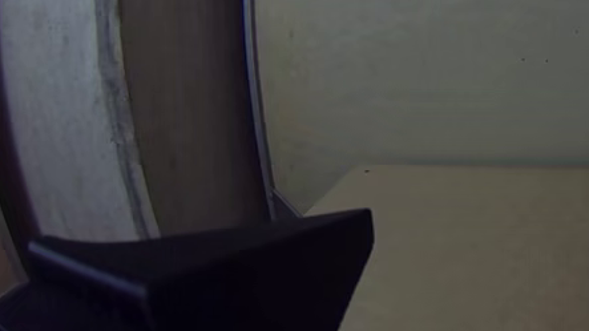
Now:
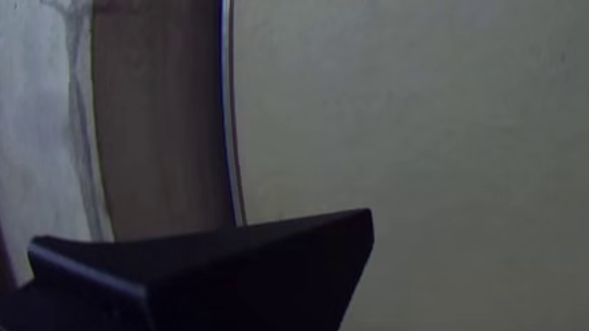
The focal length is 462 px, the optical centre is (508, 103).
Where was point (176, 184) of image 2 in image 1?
[189, 4]
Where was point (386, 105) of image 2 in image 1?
out of view
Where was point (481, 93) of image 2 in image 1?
out of view
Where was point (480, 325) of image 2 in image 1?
[491, 141]
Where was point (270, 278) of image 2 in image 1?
on the gripper
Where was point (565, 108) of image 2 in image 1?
out of view
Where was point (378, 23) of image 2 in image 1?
out of view
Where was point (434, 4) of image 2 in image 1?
out of view
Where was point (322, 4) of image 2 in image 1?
out of view
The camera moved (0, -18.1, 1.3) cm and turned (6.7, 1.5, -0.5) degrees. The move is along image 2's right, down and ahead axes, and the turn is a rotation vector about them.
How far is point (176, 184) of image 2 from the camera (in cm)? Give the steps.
In image 1: (189, 4)
Lens distortion: too large to triangulate
Depth ≈ 47.6 cm
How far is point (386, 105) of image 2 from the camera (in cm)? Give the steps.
In image 1: out of view, so can't triangulate
Depth ≈ 53.8 cm
